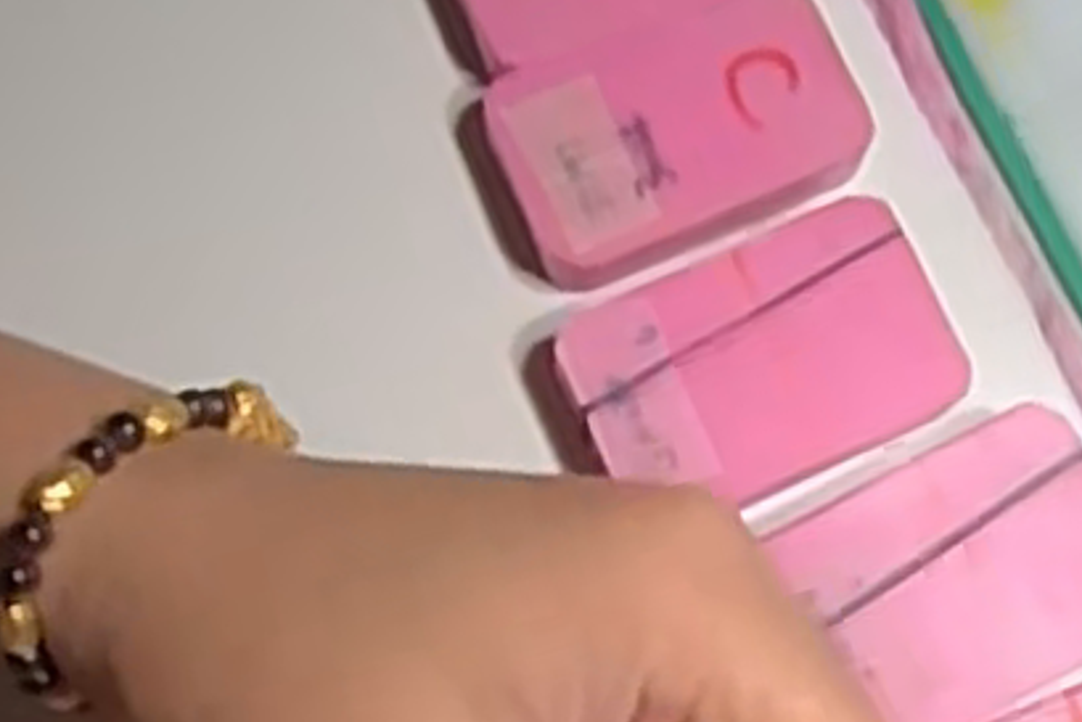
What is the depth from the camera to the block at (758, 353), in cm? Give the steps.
Edges: (587, 456), (936, 295)
Physical span across the line of sight ≈ 7.4 cm
Apparent span = √((936 - 587)² + (456 - 295)²) = 384 px
Focal length ≈ 1690 px
Distance = focal length × physical span / apparent span = 1690 × 7.4 / 384 = 32.6 cm
